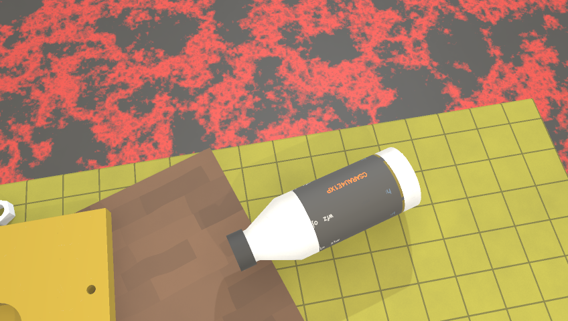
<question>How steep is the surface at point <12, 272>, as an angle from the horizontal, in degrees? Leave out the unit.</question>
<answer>0</answer>
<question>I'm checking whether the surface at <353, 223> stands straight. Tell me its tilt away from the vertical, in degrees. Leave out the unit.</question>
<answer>35</answer>
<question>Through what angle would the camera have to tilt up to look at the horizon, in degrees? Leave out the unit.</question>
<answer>66</answer>
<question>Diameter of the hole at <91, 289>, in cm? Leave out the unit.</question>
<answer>0.7</answer>
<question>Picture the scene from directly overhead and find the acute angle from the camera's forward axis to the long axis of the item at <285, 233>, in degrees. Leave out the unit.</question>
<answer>65</answer>
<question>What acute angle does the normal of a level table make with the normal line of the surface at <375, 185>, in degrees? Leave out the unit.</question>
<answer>9</answer>
